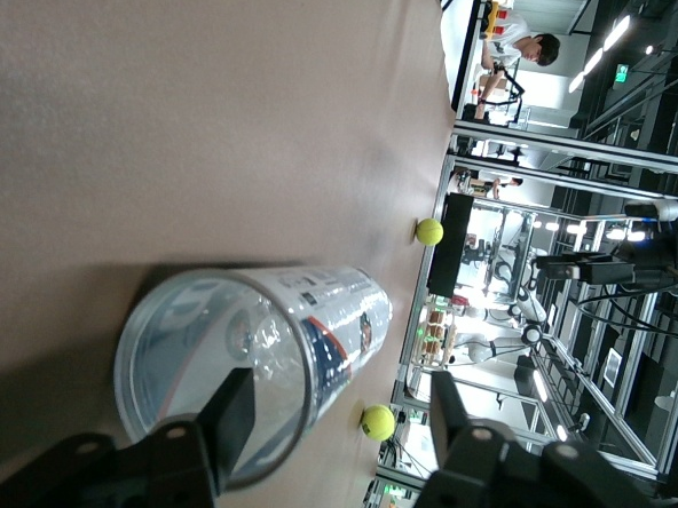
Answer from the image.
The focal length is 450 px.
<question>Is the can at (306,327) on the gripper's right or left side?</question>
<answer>left</answer>
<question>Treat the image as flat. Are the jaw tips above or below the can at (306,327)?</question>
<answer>below</answer>
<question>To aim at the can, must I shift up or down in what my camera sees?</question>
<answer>up</answer>
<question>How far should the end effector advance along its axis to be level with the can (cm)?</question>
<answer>1.7 cm</answer>
